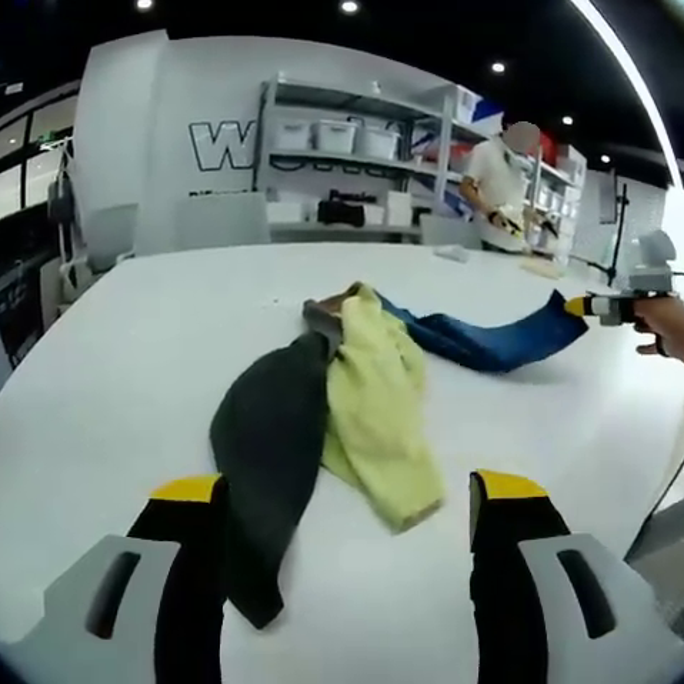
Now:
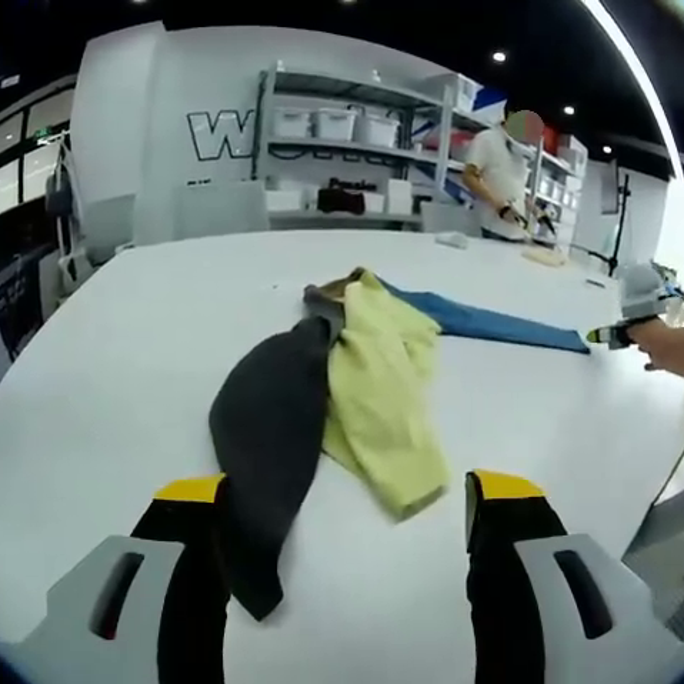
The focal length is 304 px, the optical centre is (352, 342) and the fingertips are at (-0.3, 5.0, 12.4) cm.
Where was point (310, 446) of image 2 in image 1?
[309, 460]
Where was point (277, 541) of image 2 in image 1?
[277, 552]
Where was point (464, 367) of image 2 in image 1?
[460, 383]
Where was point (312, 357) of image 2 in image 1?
[310, 373]
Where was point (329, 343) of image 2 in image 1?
[327, 359]
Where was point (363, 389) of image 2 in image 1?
[361, 404]
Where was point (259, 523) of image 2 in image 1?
[259, 533]
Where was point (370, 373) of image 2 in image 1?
[368, 389]
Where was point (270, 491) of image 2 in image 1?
[270, 502]
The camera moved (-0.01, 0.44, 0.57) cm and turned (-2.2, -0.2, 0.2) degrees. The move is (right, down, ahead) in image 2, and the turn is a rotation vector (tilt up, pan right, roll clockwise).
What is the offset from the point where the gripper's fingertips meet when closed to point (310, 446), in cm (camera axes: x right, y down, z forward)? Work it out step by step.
Match in image 1: (309, 460)
Lens distortion: small
Without the rotation = (309, 460) rotated by (2.2, 0.2, -0.2) degrees = (311, 447)
Parallax in x = 311 - 310 = 1 px, too small to triangulate
Depth by eye ≈ 22.0 cm
Right of the camera ≈ -3.2 cm
Down from the camera ≈ 7.9 cm
Offset = (right, down, depth) - fingertips = (-3.2, 7.9, 22.0) - (-0.3, 5.0, 12.4) = (-2.9, 2.9, 9.6) cm
Would the fingertips close on that exact spot? no
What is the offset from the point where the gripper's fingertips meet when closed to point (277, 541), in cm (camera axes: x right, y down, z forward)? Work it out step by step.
Match in image 1: (277, 552)
Lens distortion: too large to triangulate
Depth by eye ≈ 14.0 cm
Right of the camera ≈ -4.2 cm
Down from the camera ≈ 11.2 cm
Offset = (right, down, depth) - fingertips = (-4.2, 11.2, 14.0) - (-0.3, 5.0, 12.4) = (-3.9, 6.2, 1.6) cm
Would the fingertips close on that exact spot? no
